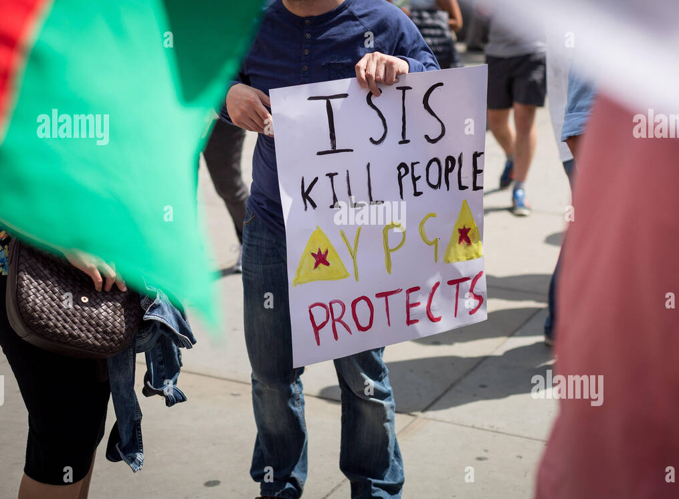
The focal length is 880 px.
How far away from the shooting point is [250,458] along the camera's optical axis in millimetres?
3560

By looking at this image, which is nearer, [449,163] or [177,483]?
[449,163]

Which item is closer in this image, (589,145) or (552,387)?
(589,145)

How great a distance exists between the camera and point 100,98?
3.75 ft

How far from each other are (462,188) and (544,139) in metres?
6.81

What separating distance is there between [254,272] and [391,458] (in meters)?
0.78

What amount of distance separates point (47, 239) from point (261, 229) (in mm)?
1601

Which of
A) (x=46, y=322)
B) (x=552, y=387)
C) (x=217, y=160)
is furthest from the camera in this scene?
(x=217, y=160)

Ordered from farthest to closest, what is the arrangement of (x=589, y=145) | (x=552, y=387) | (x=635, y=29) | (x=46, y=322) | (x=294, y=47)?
(x=552, y=387)
(x=294, y=47)
(x=46, y=322)
(x=589, y=145)
(x=635, y=29)

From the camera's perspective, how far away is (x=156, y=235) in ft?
3.97

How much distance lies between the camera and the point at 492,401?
3.96m

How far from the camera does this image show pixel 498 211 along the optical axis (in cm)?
680

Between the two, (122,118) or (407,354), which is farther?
(407,354)

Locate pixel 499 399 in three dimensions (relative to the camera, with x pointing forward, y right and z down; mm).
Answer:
(3972, 728, 684)

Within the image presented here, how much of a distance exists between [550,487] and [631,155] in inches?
18.5

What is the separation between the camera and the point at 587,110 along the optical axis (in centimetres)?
297

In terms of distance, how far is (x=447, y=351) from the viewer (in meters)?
4.49

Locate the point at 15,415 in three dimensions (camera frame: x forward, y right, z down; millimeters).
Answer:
(3905, -1422, 729)

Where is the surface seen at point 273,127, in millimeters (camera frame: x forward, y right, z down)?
(2493, -185, -346)

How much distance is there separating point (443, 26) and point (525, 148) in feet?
3.60

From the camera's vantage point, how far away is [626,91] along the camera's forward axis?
35.9 inches

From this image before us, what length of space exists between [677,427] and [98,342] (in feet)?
5.17

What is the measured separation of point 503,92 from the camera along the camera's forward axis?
21.1 ft
